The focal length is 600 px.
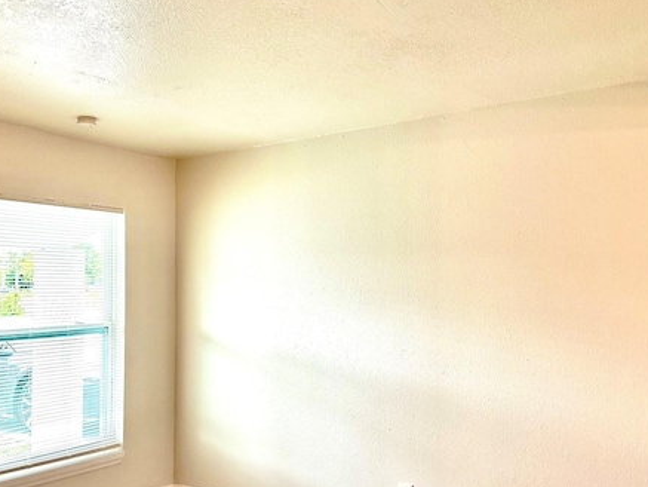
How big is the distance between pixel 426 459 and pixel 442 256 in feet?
3.57

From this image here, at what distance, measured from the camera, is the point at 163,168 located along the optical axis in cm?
426

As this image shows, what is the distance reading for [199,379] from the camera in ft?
13.6

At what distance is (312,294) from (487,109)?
1.45 m

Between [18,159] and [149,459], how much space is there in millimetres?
2164

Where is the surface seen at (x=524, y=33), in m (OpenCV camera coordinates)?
(0.73, -0.78, 2.33)

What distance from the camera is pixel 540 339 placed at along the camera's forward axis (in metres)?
3.02

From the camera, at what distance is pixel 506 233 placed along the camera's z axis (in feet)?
10.3

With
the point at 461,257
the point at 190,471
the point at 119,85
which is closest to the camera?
the point at 119,85

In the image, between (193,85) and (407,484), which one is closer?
(193,85)

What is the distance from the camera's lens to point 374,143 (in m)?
3.55

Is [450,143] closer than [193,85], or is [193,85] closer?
[193,85]

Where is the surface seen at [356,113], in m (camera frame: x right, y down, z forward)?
(0.17, -0.70, 3.30)

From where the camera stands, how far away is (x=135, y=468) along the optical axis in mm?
3931

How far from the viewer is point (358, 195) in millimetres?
3589

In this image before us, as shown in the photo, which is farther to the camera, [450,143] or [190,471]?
[190,471]

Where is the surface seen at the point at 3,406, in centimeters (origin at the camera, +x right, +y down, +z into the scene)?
(-179, 91, 320)

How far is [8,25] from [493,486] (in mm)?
2967

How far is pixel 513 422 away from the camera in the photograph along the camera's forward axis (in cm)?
305

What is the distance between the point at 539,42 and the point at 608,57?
368 mm

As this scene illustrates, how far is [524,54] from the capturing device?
99.7 inches

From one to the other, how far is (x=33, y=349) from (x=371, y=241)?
6.83 ft

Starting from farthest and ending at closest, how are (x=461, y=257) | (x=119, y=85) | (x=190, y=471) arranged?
(x=190, y=471), (x=461, y=257), (x=119, y=85)
